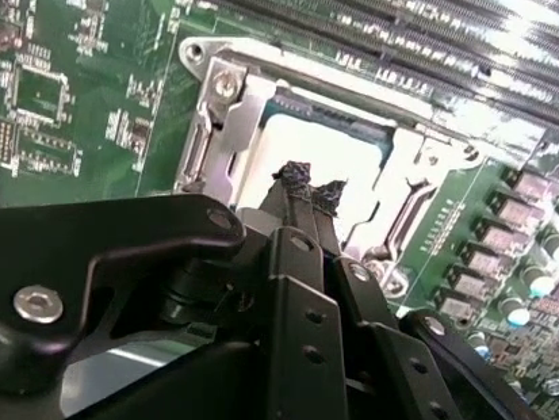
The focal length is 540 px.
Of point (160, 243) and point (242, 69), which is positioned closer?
point (160, 243)

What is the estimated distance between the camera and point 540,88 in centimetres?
16.8

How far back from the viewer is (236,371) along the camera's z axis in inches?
3.18

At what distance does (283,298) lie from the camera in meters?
0.092

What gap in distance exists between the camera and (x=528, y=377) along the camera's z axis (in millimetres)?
220

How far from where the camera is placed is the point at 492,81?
6.60 inches

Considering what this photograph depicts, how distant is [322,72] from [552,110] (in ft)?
0.236

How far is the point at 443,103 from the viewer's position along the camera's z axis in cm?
17.1

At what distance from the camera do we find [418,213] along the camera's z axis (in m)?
0.185

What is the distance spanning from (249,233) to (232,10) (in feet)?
0.244

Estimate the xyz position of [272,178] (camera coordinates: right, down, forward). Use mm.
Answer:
(-2, -10, 176)

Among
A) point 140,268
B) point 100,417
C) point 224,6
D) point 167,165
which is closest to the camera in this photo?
point 100,417

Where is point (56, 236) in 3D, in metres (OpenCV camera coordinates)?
(-0.035, 0.004, 0.083)

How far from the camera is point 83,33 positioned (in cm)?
16.6

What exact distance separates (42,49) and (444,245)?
15.0 cm

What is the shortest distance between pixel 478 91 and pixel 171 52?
95 millimetres

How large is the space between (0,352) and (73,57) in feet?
0.421

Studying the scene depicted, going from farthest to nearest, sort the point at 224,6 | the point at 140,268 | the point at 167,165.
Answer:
1. the point at 167,165
2. the point at 224,6
3. the point at 140,268

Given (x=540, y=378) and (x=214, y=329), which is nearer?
(x=214, y=329)

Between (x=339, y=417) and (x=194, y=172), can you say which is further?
(x=194, y=172)

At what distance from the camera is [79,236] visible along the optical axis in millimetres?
86

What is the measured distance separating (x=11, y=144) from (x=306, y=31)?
0.107 metres

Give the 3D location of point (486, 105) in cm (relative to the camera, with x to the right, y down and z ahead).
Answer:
(6.4, -3.2, 17.1)
